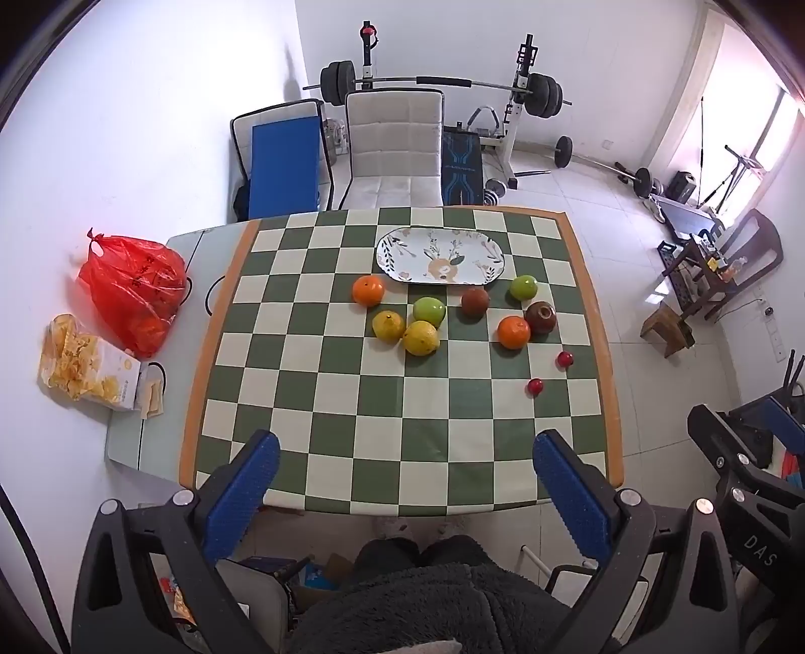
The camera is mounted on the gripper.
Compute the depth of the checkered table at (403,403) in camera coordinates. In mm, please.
~523 millimeters

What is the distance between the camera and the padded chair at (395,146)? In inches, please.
~44.0 inches

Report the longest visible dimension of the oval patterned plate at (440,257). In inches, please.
~10.9 inches

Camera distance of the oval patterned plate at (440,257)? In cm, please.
~64.7 centimeters

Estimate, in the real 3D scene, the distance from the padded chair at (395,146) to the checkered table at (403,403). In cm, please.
~110.3 centimeters

